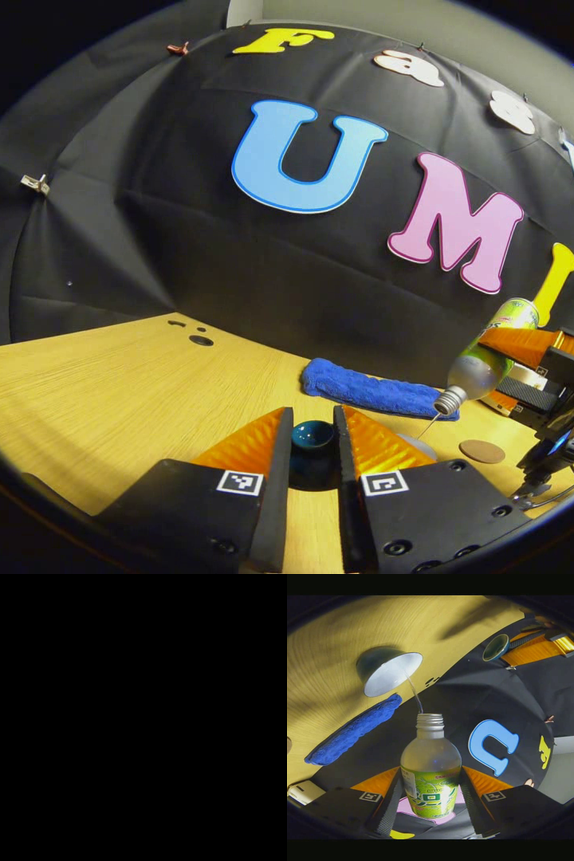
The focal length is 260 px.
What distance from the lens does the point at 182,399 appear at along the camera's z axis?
285mm

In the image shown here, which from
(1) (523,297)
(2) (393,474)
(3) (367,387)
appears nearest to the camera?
(2) (393,474)

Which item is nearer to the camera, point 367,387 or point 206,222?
point 367,387

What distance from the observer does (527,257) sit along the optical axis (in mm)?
513

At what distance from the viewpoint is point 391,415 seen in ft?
1.303

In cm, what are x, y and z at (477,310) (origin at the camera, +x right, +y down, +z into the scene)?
(51.2, 7.1, 56.0)

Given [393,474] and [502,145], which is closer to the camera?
[393,474]

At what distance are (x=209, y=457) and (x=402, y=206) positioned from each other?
2.103 ft

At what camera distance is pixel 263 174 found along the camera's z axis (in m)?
0.566

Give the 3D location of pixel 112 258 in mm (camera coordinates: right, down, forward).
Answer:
(-494, -94, 600)

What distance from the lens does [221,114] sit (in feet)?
1.751

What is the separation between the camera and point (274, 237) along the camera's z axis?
23.56 inches

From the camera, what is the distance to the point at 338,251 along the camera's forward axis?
0.586 meters

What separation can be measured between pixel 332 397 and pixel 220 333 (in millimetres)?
360

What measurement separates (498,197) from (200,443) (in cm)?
90.1

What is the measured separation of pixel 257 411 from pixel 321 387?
0.502 ft

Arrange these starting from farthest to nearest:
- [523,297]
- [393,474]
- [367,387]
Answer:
1. [523,297]
2. [367,387]
3. [393,474]

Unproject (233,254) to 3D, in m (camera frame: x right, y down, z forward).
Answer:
(-0.133, -0.091, 0.619)

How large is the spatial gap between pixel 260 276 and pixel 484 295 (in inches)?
23.85

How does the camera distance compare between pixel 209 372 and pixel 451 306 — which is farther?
pixel 451 306

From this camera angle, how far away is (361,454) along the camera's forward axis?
0.082 meters

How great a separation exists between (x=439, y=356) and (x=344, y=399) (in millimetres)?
362

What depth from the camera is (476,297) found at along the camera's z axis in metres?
0.555
